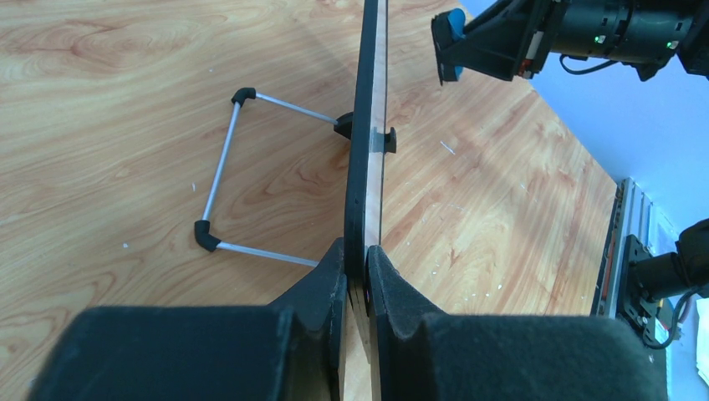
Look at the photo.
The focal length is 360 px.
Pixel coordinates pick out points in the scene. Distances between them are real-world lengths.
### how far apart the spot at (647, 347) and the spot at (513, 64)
45.8 centimeters

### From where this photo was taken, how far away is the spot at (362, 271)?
11.7 centimeters

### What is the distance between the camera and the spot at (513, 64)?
36.1 centimeters

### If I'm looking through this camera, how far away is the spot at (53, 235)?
22.2 centimeters

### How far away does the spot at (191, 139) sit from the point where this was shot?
29.7 centimeters

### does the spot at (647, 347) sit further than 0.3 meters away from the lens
yes

